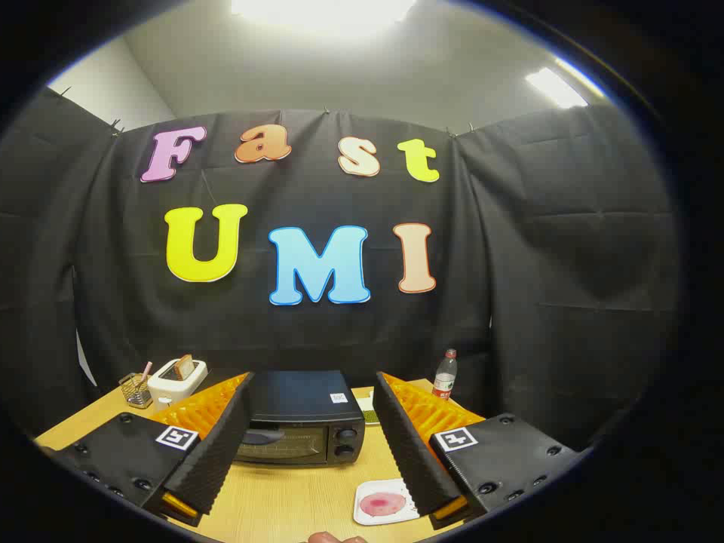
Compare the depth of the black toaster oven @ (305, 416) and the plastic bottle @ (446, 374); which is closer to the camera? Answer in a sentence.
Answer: Comparing the black toaster oven @ (305, 416) with the plastic bottle @ (446, 374), the nearer to the camera is the black toaster oven.
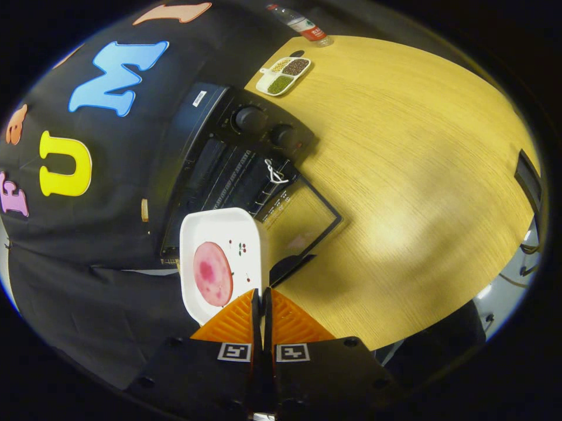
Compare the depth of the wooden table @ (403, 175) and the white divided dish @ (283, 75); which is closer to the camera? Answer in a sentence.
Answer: Comparing the wooden table @ (403, 175) with the white divided dish @ (283, 75), the nearer to the camera is the wooden table.
